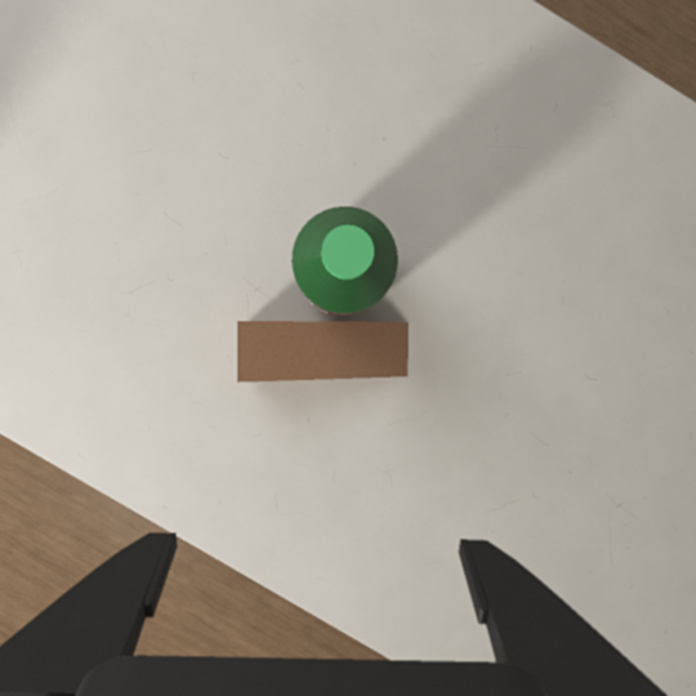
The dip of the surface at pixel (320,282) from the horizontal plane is 53°.
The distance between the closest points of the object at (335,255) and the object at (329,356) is 0.5 cm.
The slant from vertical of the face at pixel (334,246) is 90°.
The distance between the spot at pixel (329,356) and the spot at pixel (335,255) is 13.5 cm.
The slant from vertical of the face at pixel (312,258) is 37°.
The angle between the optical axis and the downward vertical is 3°.
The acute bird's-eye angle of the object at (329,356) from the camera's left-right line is 0°.
